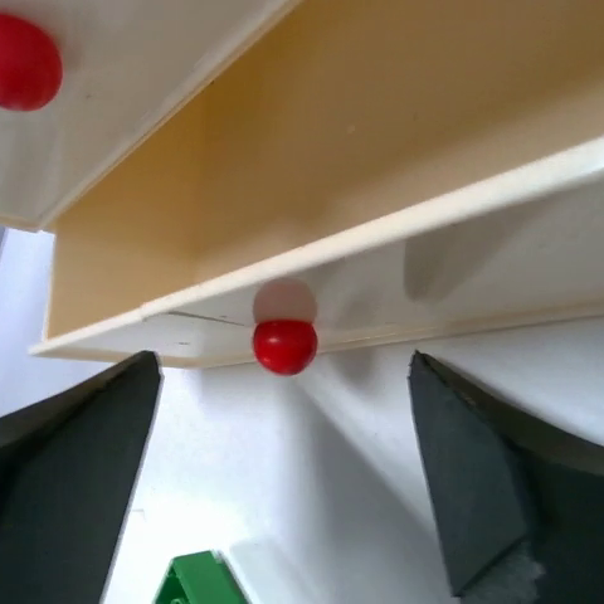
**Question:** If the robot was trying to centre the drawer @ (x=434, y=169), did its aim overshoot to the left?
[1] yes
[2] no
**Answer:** 1

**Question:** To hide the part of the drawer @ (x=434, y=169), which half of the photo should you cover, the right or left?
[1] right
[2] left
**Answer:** 1

